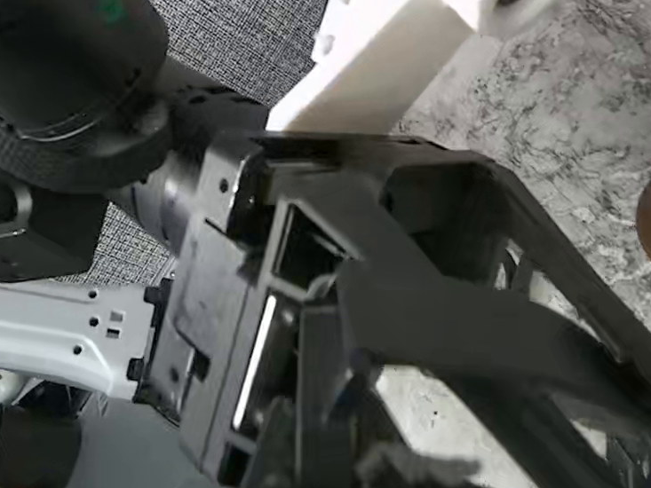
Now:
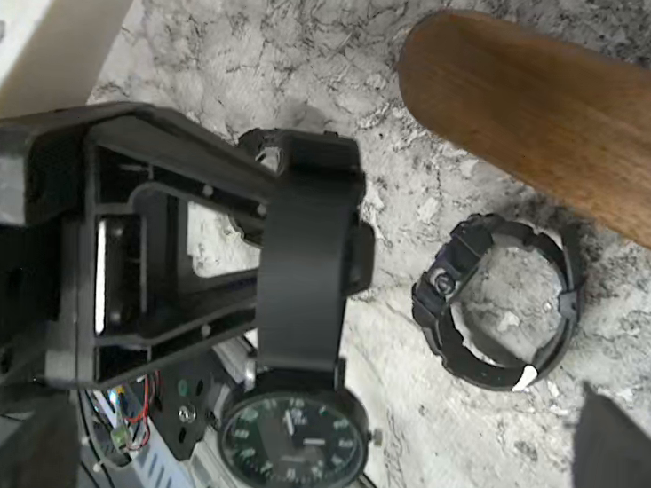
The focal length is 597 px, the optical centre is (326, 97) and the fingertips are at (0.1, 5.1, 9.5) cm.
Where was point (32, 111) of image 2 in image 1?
[343, 131]
